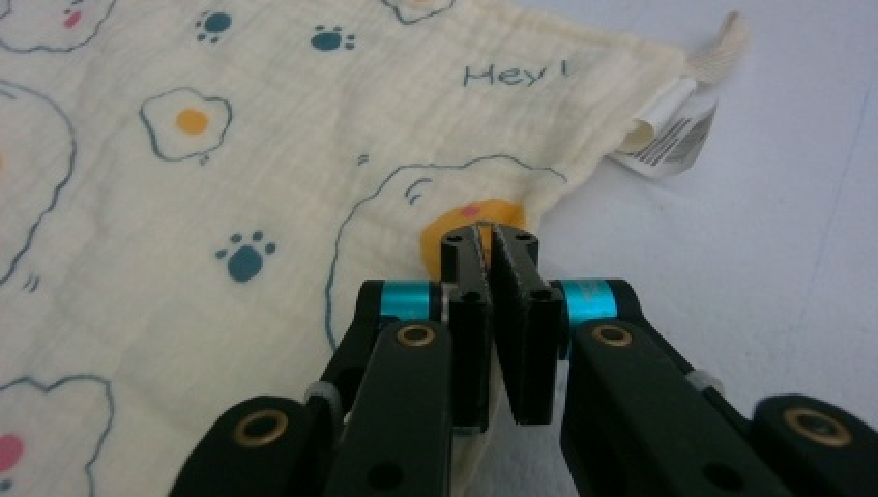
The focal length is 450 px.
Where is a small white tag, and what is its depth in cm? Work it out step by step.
Position in the image: (659, 160)
Opposite edges: (663, 129), (690, 166)
Apparent span = √((690 − 663)² + (166 − 129)²) = 46 px
Physical span ≈ 1.3 cm
Distance = focal length × physical span ÷ apparent span = 450 × 1.3 ÷ 46 = 12.7 cm
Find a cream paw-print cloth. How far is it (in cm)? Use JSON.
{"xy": [253, 145], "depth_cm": 14.2}
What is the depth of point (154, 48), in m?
0.17
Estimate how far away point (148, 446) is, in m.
0.10
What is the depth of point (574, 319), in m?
0.07
